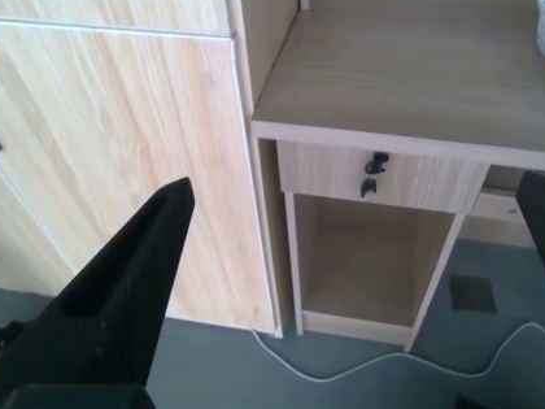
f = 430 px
> Out of the grey floor seen at [418, 382] and the cupboard seen at [95, 135], which one is the farther away?
The grey floor
> Looking at this photo, is pixel [498, 162] or pixel [43, 208] farther from where the picture was taken?
Pixel [43, 208]
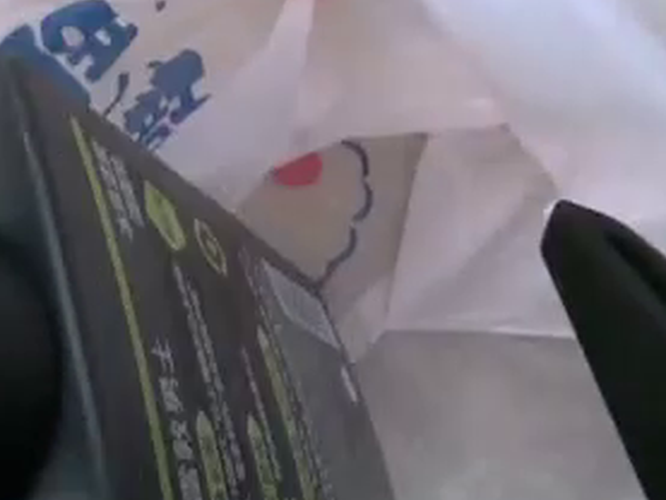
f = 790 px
> Looking at this photo, is pixel [506, 299] or pixel [633, 364] farther from where the picture was taken?
Pixel [506, 299]
